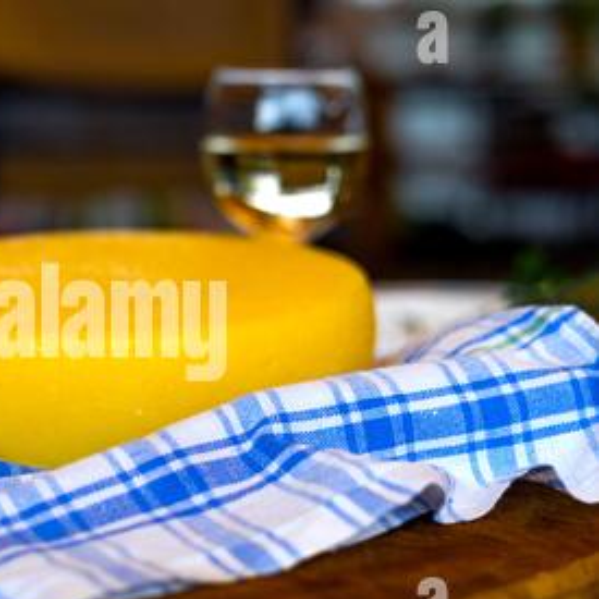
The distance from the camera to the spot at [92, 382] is 746 mm.
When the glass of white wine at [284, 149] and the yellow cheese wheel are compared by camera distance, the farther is the glass of white wine.
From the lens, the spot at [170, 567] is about 643 mm away.
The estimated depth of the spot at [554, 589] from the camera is 657 mm.
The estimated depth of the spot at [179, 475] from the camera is 698 mm.
